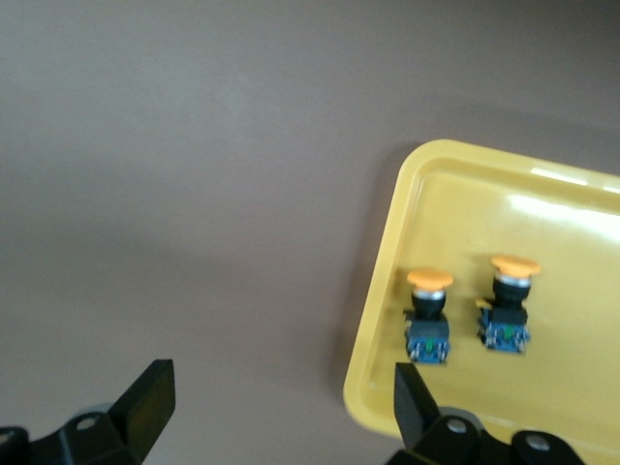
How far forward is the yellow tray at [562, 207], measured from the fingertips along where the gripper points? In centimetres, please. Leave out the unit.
17.0
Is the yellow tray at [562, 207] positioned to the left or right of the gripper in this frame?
right
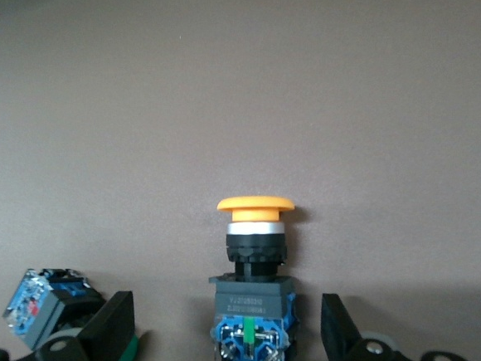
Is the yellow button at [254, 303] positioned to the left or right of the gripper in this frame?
right
